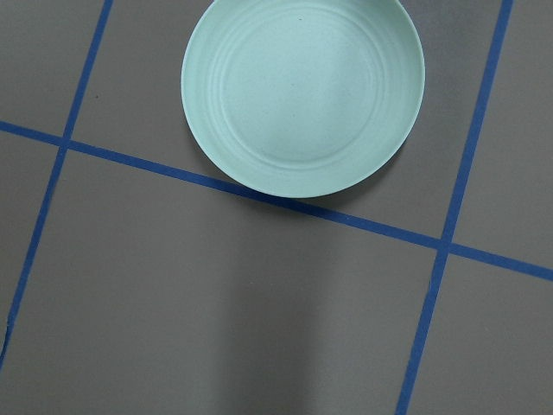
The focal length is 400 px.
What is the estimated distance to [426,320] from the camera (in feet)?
1.23

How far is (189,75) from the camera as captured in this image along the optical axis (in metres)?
0.40

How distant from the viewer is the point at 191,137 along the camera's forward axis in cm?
41.8

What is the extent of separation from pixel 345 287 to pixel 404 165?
13.2 centimetres

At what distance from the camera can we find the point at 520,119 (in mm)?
377

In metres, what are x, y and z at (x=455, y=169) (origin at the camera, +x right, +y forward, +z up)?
(0.171, 0.381, 0.035)

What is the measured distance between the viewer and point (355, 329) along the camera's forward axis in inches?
15.10

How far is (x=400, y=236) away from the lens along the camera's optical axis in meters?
0.38

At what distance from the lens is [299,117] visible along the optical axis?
39.8 centimetres

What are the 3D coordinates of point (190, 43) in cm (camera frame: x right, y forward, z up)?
(-8.5, 39.2, 16.0)

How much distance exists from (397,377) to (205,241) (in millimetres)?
227

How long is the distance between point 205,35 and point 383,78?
0.18m

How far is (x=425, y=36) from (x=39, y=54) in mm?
418

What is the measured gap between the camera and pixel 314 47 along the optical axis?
1.316ft

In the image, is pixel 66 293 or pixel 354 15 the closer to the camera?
pixel 354 15

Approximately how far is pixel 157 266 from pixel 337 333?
19.4 cm

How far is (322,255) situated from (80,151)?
0.28 m

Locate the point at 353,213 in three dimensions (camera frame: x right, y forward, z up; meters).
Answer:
(0.076, 0.391, -0.007)

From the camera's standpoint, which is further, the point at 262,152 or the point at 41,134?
the point at 41,134

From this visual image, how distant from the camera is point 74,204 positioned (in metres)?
0.43
